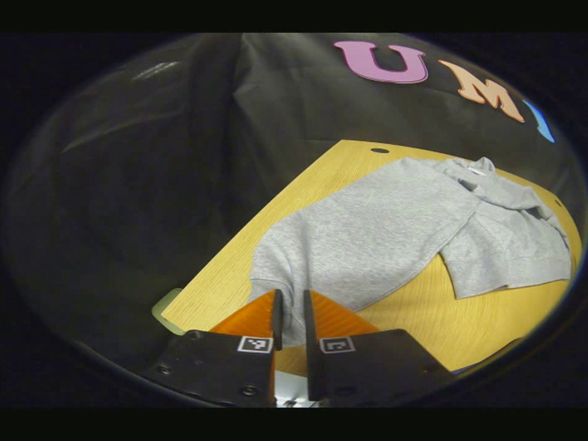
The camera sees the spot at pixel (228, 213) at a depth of 661 millimetres.
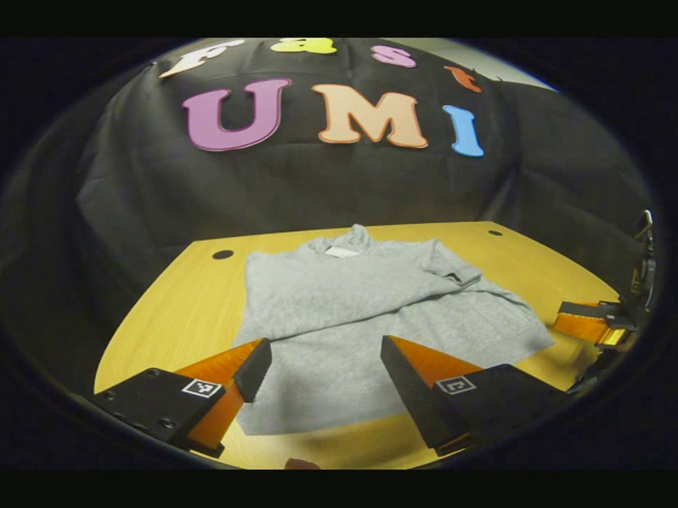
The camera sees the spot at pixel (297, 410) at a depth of 153 millimetres.
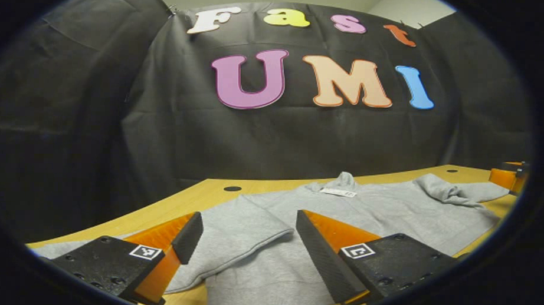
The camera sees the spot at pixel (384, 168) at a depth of 656 millimetres.
